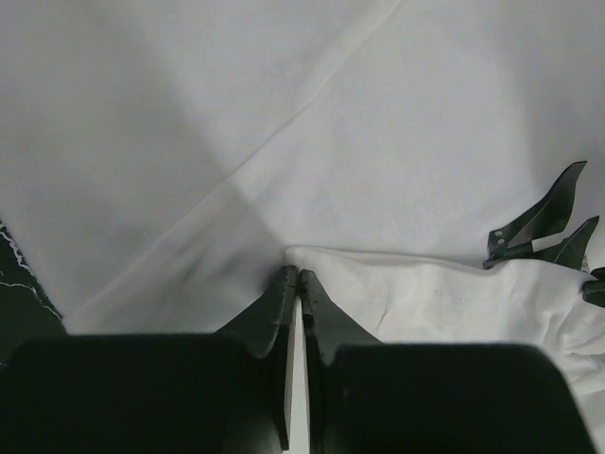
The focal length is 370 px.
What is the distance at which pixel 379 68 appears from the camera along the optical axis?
0.442 ft

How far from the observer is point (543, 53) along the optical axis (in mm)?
147

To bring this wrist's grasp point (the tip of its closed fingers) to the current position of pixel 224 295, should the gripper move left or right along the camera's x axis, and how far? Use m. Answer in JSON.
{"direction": "left", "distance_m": 0.030}

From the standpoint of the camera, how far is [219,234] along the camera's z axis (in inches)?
5.58

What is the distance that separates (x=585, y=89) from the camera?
158 millimetres

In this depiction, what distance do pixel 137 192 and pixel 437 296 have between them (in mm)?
135

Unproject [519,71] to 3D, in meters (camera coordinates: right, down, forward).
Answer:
(0.087, -0.064, 0.148)

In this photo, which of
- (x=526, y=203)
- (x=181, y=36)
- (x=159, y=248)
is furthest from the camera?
(x=526, y=203)

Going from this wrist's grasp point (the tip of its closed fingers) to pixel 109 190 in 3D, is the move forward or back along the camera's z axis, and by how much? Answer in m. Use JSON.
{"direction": "back", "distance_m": 0.022}

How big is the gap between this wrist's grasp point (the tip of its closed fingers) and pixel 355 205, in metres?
0.037

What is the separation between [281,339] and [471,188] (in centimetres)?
12.0

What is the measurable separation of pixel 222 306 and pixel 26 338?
0.073m

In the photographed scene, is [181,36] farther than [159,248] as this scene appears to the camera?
No

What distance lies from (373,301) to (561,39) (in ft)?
0.433

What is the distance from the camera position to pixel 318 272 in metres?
0.154

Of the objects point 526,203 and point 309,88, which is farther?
point 526,203

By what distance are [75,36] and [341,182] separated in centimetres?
10.0

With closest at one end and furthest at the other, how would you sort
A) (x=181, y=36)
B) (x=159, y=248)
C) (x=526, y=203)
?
(x=181, y=36) < (x=159, y=248) < (x=526, y=203)

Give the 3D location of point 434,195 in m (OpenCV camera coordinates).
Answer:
(0.056, -0.015, 0.158)

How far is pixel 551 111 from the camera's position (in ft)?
0.516

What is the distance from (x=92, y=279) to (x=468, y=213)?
158 mm

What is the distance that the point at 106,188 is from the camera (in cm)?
12.7

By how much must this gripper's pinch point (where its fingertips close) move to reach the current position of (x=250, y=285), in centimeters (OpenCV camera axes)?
(-2.0, 0.3, 0.2)

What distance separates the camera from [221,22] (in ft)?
0.388

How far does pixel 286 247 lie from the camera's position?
0.493 feet

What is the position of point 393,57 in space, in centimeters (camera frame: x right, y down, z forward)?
(3.3, -6.4, 13.5)
